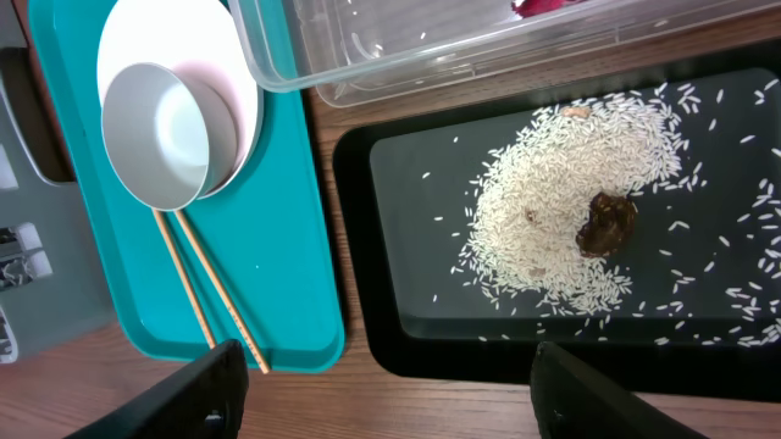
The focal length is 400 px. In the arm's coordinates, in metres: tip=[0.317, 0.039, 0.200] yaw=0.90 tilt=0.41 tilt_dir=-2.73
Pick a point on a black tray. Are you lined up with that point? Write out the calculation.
Black tray: pixel (421, 348)
Going straight down, the gripper lands at: (491, 202)
Gap right in the picture ≈ -0.047 m
Gap up in the picture ≈ -0.126 m
Picture right, in the arm's axes = (cos(yaw), sin(yaw)) = (cos(0.90), sin(0.90)) = (0.622, 0.783)
Picture up, in the arm's axes = (-sin(yaw), cos(yaw)) = (-0.783, 0.622)
Move = gap right × picture right + gap up × picture up = -0.047 × (0.622, 0.783) + (-0.126) × (-0.783, 0.622) = (0.069, -0.115) m
Goal = tip + move = (0.317, 0.039) + (0.069, -0.115) = (0.386, -0.076) m
Length of the move = √(0.069² + (-0.115)²) = 0.134 m
Lined up (within 0.02 m)? 0.134 ≥ 0.02, so no
